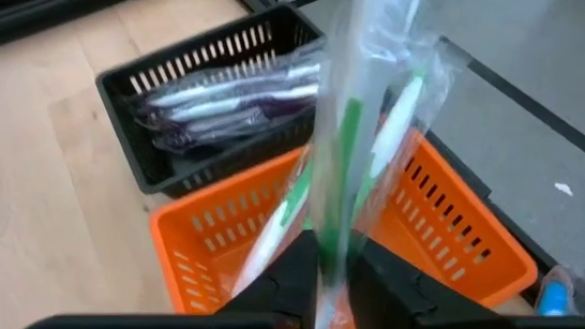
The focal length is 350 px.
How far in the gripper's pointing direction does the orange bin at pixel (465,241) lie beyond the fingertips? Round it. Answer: Roughly 6 centimeters.
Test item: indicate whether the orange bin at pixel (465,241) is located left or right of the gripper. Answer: Right.
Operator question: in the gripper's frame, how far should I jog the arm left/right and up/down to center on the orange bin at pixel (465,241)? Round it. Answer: Right 8 centimeters / down 4 centimeters.
